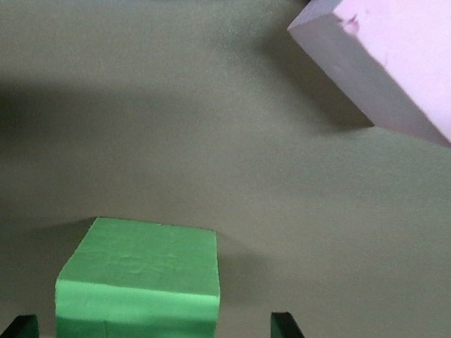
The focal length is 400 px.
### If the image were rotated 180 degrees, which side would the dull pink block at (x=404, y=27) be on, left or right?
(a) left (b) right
a

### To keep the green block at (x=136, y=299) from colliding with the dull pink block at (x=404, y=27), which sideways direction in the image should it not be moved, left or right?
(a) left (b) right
b

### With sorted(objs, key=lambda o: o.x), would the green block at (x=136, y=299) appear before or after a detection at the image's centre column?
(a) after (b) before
b

